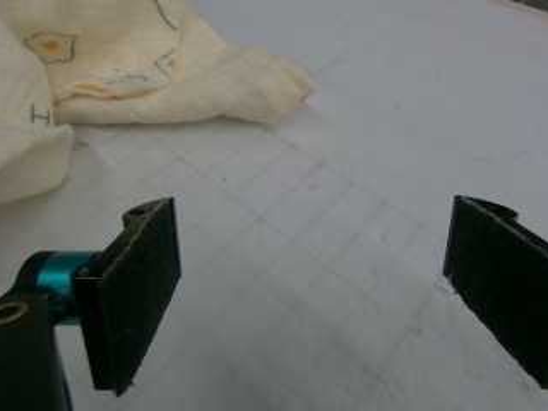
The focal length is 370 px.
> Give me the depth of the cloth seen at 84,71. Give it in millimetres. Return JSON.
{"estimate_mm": 225}
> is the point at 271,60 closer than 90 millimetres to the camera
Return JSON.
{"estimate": false}
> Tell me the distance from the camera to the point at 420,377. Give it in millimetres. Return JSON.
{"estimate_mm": 133}
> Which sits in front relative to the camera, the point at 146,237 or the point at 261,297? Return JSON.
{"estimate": "point at 146,237"}
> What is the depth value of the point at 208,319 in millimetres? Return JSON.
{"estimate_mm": 144}
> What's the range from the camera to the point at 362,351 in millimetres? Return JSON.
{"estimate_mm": 138}
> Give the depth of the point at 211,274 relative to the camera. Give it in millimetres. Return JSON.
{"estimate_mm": 156}
